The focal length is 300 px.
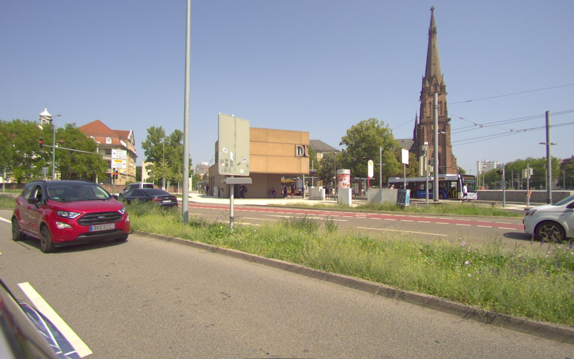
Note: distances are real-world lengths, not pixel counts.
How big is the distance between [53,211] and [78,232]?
0.69 meters

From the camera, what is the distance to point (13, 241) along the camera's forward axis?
797 centimetres

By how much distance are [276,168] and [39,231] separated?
2667 centimetres

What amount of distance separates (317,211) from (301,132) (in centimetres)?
1761

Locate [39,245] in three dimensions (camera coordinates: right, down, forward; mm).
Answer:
(-5374, 1434, 6607)

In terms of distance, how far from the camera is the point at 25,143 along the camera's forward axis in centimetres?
7815

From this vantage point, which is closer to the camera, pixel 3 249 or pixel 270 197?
pixel 3 249

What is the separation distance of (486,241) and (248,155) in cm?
703

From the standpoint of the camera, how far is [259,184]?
3565 cm

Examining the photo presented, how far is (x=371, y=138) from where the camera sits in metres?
77.9

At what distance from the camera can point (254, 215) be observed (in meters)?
15.9

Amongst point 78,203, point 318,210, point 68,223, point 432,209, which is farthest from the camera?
point 318,210

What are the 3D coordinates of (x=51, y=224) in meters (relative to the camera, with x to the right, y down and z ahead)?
(-5.15, 1.00, 6.65)

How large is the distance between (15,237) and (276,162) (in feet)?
84.1

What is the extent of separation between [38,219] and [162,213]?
4891 mm

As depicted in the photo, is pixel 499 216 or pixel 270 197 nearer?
pixel 499 216

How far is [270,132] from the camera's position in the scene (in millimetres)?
32604

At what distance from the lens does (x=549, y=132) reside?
22364 mm

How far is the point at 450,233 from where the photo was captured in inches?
367

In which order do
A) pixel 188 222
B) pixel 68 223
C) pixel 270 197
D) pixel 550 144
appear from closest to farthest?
pixel 68 223 → pixel 188 222 → pixel 550 144 → pixel 270 197

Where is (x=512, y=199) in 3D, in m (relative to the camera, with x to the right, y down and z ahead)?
(28.26, 2.55, 36.70)

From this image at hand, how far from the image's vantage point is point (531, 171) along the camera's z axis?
82.1 feet

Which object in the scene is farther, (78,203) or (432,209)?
(432,209)
